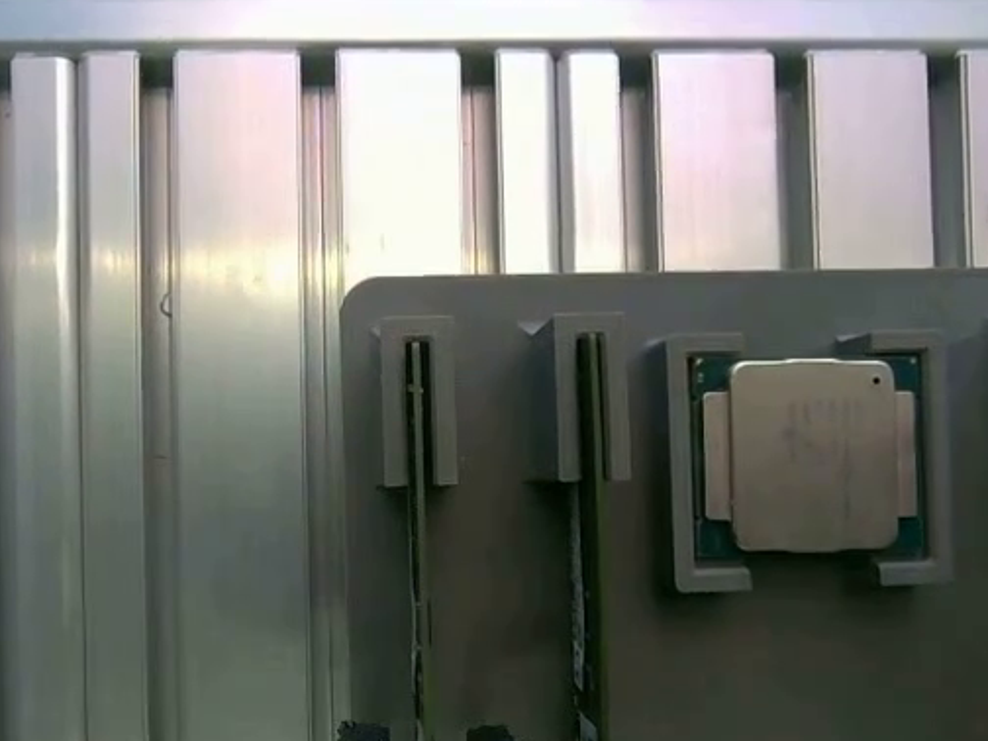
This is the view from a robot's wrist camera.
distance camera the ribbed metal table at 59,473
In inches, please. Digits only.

7.4

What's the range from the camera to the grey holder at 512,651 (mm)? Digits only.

181

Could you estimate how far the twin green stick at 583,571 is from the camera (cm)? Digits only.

17.0

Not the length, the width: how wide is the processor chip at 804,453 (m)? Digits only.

0.051

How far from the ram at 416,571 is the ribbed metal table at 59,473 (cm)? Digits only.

9.1

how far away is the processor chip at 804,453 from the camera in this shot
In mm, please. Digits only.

171

